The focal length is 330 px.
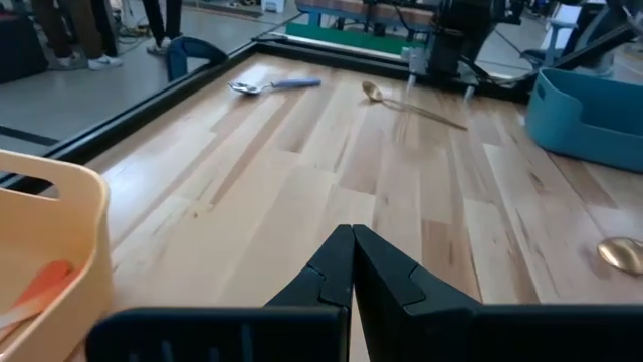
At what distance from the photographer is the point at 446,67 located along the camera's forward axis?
0.596 meters

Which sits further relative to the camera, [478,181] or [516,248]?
[478,181]

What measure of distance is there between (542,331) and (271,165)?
0.321 m

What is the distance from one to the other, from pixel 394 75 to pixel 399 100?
0.110 m

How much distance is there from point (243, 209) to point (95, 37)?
3541 mm

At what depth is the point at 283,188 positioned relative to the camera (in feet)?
1.034

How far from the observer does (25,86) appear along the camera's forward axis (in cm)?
234.7

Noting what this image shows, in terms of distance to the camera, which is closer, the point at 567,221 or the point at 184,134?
the point at 567,221

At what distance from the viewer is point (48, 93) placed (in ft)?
7.613

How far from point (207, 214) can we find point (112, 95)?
2697 mm

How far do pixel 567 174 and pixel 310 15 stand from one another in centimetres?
153.6

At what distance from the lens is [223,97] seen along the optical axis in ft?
1.543

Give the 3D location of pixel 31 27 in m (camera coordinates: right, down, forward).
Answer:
(-2.213, -1.183, 2.446)

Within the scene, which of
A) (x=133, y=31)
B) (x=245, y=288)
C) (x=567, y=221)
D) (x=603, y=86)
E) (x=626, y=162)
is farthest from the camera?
(x=133, y=31)

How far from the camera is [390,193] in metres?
0.329

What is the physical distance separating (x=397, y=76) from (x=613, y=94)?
1.093ft

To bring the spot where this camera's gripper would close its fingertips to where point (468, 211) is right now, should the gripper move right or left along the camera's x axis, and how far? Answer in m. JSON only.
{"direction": "right", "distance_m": 0.133}

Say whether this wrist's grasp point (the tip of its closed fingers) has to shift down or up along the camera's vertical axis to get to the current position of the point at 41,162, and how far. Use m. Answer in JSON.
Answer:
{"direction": "up", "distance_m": 0.031}

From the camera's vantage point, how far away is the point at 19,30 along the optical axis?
237.9cm

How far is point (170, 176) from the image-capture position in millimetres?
310

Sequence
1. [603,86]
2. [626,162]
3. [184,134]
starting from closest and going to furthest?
[184,134], [626,162], [603,86]

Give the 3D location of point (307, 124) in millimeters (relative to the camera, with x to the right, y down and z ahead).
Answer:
(-21, -79, 430)

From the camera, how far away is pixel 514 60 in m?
3.251

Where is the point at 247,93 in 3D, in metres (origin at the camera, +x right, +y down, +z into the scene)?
(-0.113, -0.135, 0.482)

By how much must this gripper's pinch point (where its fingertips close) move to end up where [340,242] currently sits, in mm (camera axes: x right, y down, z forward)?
(-6, -3, -22)

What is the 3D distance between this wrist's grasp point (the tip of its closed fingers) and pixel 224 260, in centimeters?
15.7
